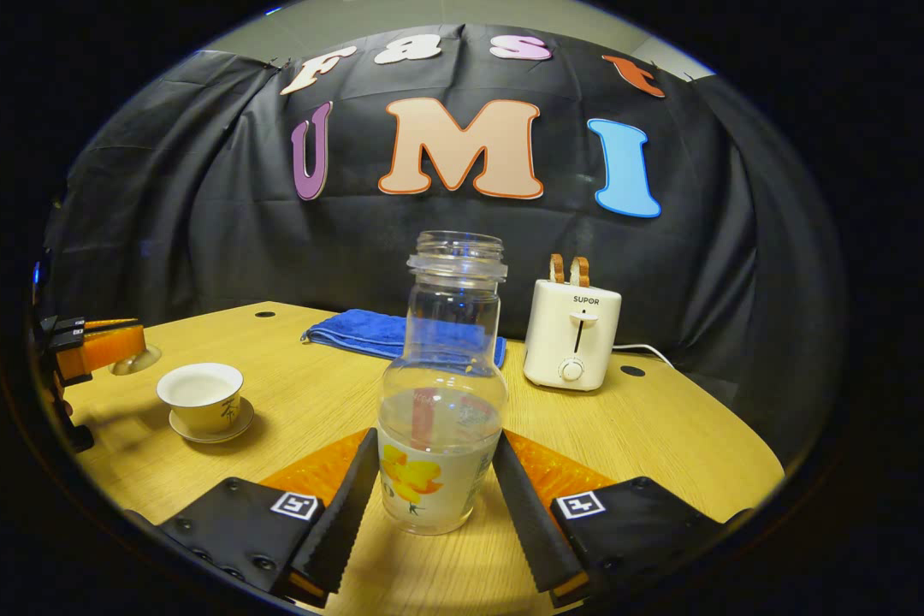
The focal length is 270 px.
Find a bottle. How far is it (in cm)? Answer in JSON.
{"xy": [444, 386], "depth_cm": 9.7}
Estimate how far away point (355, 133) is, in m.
0.504
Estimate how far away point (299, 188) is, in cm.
57.2
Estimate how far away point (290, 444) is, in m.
0.184
